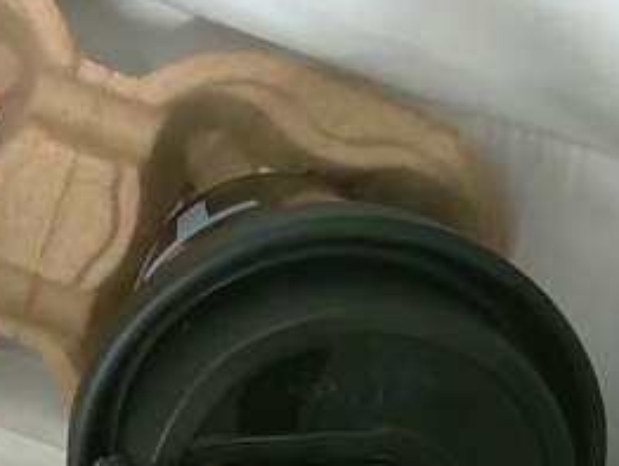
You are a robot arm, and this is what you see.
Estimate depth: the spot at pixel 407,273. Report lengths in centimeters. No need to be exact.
around 15 cm
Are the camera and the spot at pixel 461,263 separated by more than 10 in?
no
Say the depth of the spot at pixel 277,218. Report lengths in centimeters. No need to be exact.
around 15 cm
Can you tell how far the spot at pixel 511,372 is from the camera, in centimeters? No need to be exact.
around 15 cm
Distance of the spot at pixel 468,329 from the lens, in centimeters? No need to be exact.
around 15 cm
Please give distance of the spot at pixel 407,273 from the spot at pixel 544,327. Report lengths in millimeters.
around 25 mm
